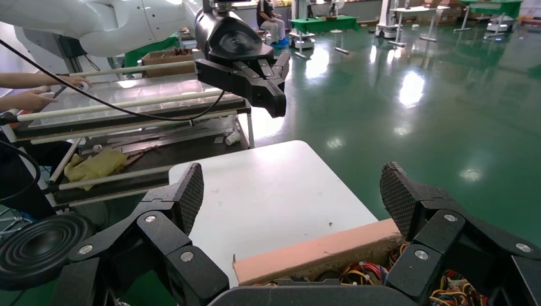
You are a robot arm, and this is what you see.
How far back from the lens is the point at (x=379, y=240)?
Options: 42 centimeters | 66 centimeters
Answer: 42 centimeters
How far back from the lens is the point at (x=418, y=211)?
Options: 11 centimeters | 6 centimeters
Answer: 11 centimeters
How far back from the lens is the point at (x=451, y=286)?
Options: 38 centimeters | 19 centimeters | 9 centimeters
Answer: 38 centimeters
How far back from the lens is the point at (x=129, y=238)?
Options: 5 centimeters | 10 centimeters | 19 centimeters
Answer: 10 centimeters
How far back from the lens is the point at (x=307, y=272)?
Options: 39 centimeters | 66 centimeters | 187 centimeters | 111 centimeters
Answer: 39 centimeters
How far back from the lens is the point at (x=374, y=278)?
Options: 353 centimeters | 166 centimeters | 78 centimeters | 37 centimeters
Answer: 37 centimeters
